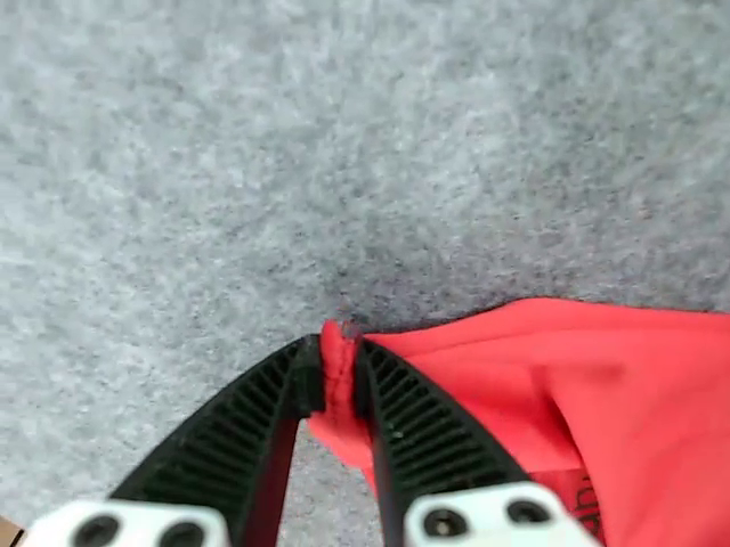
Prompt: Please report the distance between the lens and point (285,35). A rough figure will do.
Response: About 4 in.

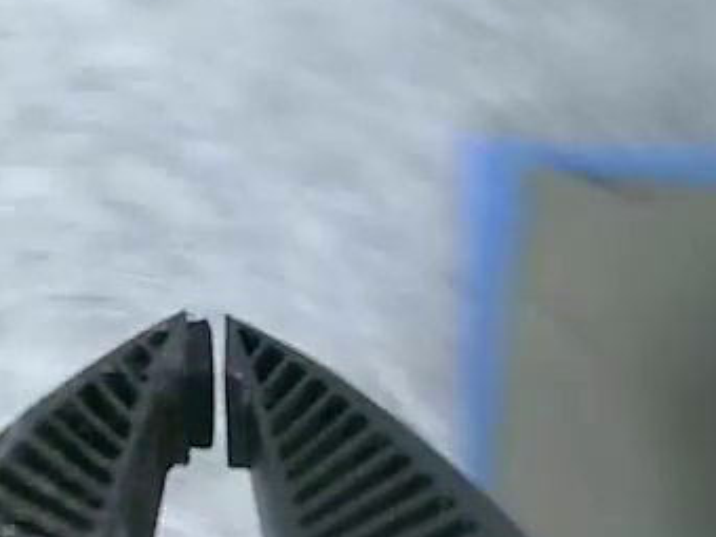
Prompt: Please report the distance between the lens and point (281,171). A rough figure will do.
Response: About 12 in.

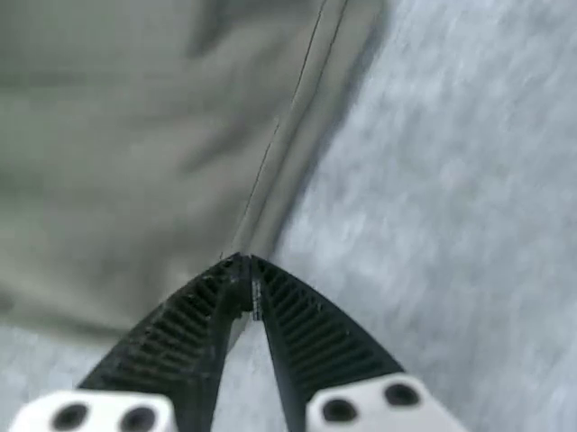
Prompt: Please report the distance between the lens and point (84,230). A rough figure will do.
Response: About 7 in.

